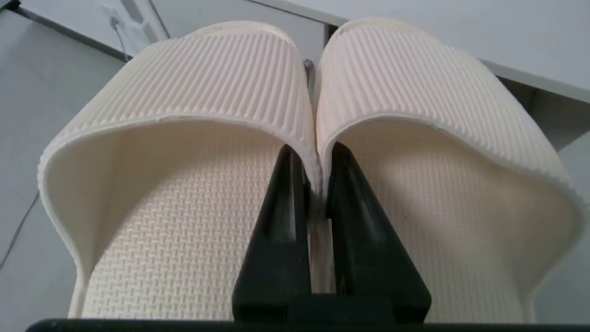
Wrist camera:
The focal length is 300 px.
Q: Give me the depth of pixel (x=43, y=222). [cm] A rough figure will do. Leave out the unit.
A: 96
